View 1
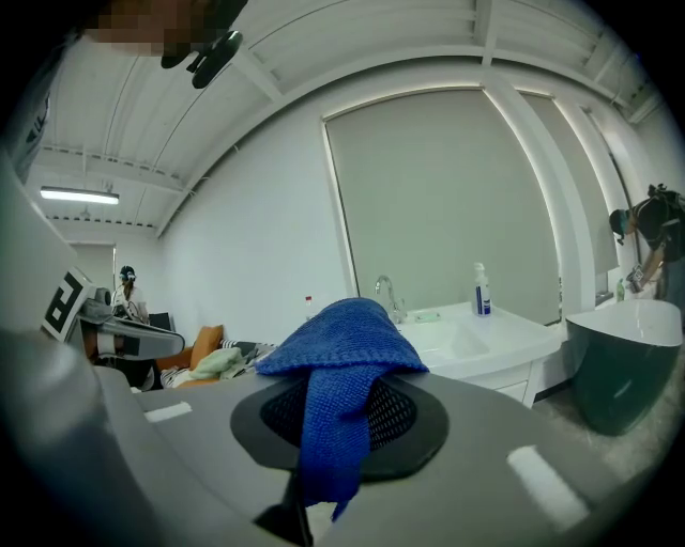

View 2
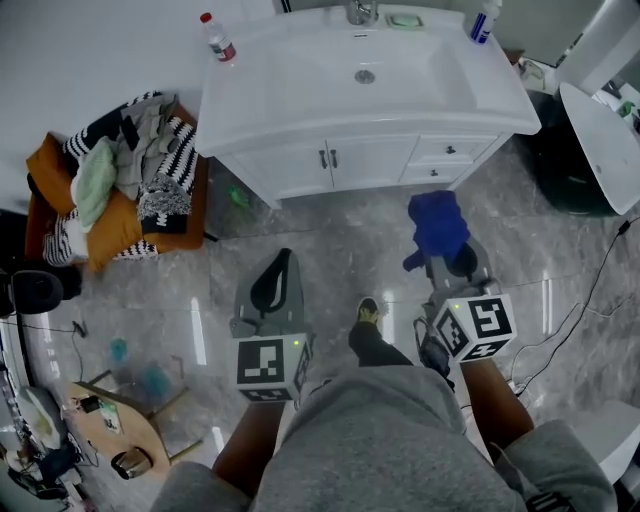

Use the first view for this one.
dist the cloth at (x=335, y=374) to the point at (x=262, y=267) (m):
1.258
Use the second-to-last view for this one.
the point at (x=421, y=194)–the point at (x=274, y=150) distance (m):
1.271
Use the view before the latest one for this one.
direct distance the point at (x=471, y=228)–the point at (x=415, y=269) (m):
0.455
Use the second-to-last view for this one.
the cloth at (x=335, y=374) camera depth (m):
0.071
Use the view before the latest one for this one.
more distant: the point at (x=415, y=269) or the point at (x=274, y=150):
point at (x=274, y=150)
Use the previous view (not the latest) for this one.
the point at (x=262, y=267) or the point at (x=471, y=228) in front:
point at (x=471, y=228)
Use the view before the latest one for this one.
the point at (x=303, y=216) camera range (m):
1.037
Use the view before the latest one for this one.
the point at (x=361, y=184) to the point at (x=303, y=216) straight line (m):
0.473
